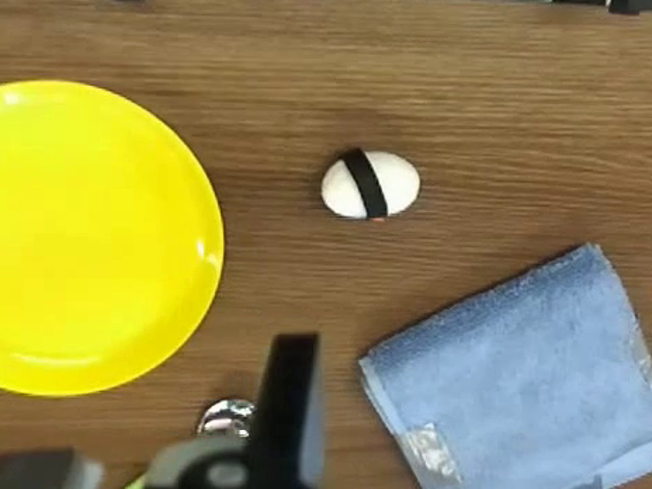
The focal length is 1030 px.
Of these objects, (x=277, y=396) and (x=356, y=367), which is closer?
(x=277, y=396)

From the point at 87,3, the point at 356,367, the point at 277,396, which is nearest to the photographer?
the point at 277,396

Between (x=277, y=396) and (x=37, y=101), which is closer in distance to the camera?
(x=277, y=396)

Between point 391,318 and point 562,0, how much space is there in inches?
8.74

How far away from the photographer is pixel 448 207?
0.632m

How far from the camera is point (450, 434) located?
2.182ft

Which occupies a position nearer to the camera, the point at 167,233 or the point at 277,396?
the point at 277,396

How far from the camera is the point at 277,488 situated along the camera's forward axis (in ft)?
0.372

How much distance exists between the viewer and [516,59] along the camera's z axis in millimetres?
607

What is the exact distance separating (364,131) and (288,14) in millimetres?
80

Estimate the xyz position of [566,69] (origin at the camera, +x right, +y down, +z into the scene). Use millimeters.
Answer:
(146, -106, 611)

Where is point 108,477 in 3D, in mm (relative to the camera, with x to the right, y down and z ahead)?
(-136, 147, 669)

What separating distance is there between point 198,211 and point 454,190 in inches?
6.06

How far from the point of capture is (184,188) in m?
0.607

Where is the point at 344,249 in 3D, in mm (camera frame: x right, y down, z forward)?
(12, 3, 635)

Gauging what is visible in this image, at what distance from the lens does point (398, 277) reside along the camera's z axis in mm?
643

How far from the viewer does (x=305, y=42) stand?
1.957 feet

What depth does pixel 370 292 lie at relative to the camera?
64.5cm

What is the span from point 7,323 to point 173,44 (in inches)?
7.51

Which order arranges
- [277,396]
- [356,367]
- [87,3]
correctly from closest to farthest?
[277,396]
[87,3]
[356,367]

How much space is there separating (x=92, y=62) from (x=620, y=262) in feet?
1.131

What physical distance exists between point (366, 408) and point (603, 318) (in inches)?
6.45

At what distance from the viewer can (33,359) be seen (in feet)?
2.074
